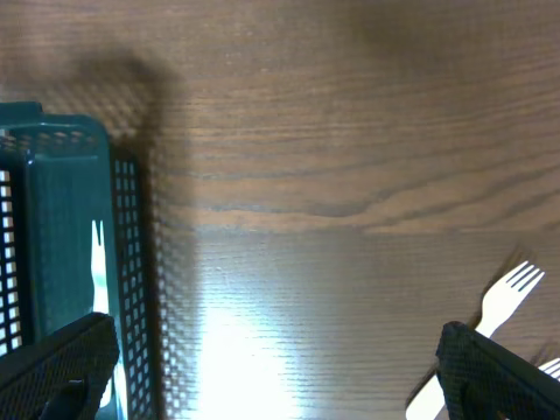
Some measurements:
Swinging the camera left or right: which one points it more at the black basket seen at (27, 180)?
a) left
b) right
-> a
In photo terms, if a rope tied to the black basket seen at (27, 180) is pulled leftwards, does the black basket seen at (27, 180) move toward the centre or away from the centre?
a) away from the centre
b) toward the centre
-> a
